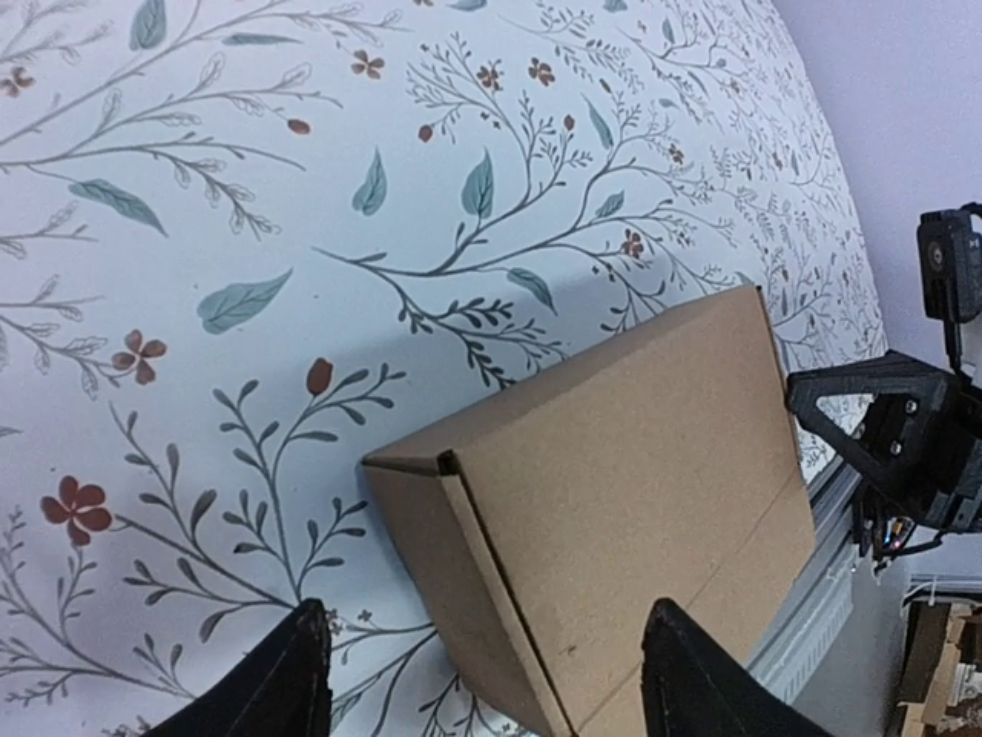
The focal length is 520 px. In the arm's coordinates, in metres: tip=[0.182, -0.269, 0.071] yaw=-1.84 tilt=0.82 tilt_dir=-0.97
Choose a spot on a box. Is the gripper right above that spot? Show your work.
Box: pixel (625, 479)
Spot straight below the gripper: (355, 561)
Gap right in the picture ≈ 0.059 m
Gap up in the picture ≈ 0.027 m
Picture right, in the arm's axes = (cos(yaw), sin(yaw)) = (cos(-1.84), sin(-1.84)) = (-0.266, -0.964)
Picture up, in the arm's axes = (-sin(yaw), cos(yaw)) = (0.964, -0.266)
Move = gap right × picture right + gap up × picture up = 0.059 × (-0.266, -0.964) + 0.027 × (0.964, -0.266) = (0.010, -0.064) m
Target = tip + move = (0.182, -0.269) + (0.010, -0.064) = (0.192, -0.333) m
Length of the move = √(0.010² + (-0.064)²) = 0.065 m
Lined up (within 0.02 m)? 0.065 ≥ 0.02, so no
